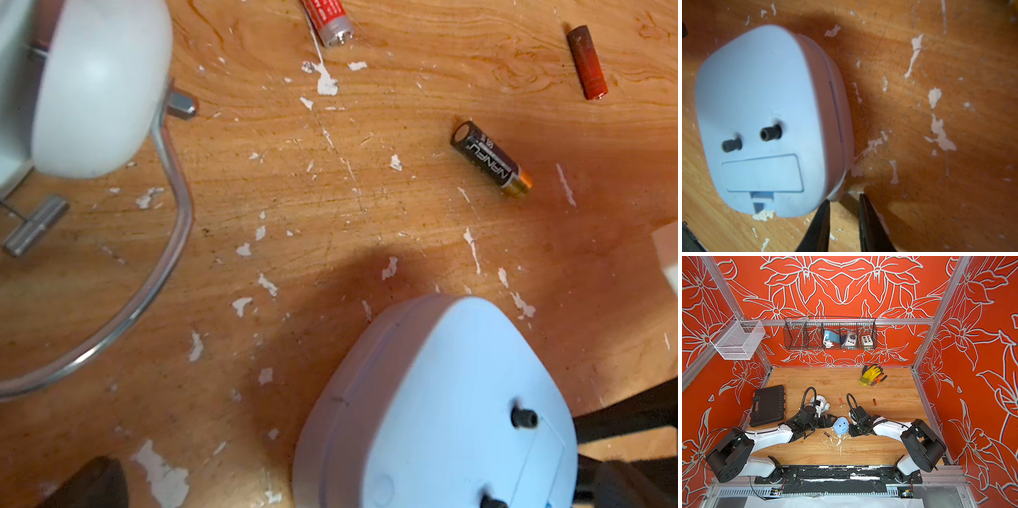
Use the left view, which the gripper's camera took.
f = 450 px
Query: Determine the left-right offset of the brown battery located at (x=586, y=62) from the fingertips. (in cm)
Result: right 15.2
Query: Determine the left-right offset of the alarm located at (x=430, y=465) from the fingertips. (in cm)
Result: right 1.7
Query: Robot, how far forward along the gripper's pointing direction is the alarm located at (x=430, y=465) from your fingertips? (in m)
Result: 0.025
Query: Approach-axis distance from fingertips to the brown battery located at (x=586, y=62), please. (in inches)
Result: 10.7
